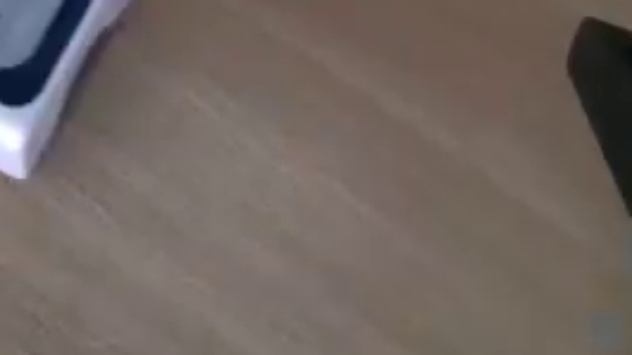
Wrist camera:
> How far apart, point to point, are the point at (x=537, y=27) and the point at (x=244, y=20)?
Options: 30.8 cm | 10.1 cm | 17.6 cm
17.6 cm
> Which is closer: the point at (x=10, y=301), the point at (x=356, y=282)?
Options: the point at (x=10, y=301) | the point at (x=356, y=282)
the point at (x=10, y=301)
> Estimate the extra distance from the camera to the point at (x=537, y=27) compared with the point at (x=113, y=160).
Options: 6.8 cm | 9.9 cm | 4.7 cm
9.9 cm
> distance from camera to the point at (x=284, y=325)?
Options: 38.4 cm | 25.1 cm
38.4 cm
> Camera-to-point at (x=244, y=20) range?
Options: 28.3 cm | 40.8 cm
40.8 cm
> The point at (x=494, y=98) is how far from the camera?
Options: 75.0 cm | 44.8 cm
44.8 cm
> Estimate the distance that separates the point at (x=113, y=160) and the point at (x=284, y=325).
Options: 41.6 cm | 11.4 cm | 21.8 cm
11.4 cm
